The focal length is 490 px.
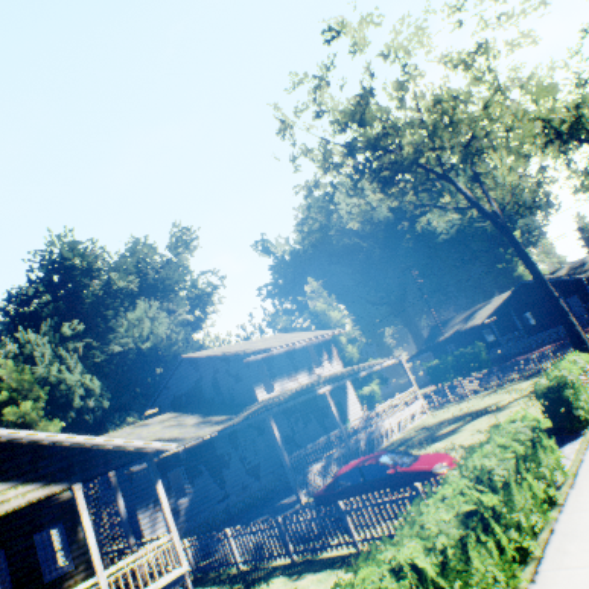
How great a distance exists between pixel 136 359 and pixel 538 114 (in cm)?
4790

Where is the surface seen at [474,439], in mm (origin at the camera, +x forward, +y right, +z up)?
(21377, 7526, -6067)

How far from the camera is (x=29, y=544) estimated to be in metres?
16.6

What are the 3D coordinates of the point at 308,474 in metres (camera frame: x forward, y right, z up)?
(24.14, 0.59, -8.66)

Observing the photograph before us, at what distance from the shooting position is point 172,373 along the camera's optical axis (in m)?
35.4

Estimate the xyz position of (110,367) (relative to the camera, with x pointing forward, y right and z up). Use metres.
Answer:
(46.60, -17.92, -7.00)

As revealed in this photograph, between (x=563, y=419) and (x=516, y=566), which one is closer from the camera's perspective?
(x=516, y=566)

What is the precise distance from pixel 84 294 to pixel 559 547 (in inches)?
1856

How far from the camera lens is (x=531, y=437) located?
11.9 metres

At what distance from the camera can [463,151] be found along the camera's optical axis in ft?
87.8

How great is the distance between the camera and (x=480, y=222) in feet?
261

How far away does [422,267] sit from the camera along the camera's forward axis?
8060 cm

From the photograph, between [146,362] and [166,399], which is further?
[146,362]

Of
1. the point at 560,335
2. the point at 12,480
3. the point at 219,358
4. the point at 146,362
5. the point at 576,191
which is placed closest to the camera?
the point at 12,480

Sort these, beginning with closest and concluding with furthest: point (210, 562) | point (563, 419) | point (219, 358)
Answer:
point (563, 419) → point (210, 562) → point (219, 358)

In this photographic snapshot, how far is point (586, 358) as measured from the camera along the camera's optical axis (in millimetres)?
19821

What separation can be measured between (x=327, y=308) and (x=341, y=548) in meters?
52.0

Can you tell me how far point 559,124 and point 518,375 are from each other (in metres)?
35.2

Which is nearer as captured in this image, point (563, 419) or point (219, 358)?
point (563, 419)

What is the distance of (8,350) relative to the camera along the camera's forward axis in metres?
42.1

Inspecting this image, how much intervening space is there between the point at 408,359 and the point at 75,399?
43.2 metres

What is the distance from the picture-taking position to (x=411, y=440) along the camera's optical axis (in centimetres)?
2745

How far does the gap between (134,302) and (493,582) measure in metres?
47.4
